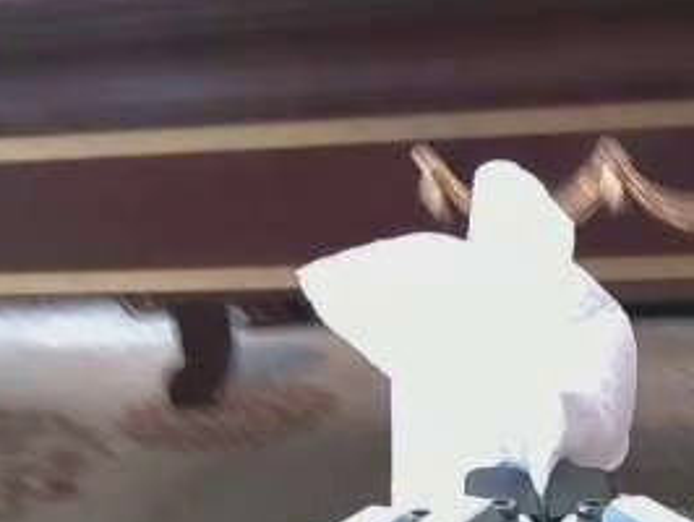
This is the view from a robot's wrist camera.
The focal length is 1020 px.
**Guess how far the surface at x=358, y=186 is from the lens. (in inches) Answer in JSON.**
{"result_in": 27.1}

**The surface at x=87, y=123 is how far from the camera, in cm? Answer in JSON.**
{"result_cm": 73.5}

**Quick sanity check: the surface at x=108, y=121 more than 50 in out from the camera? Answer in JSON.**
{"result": false}

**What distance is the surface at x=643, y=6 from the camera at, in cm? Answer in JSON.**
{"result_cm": 60.7}

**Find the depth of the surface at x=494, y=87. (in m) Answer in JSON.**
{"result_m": 0.648}

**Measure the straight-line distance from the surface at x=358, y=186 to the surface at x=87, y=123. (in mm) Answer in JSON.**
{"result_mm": 197}

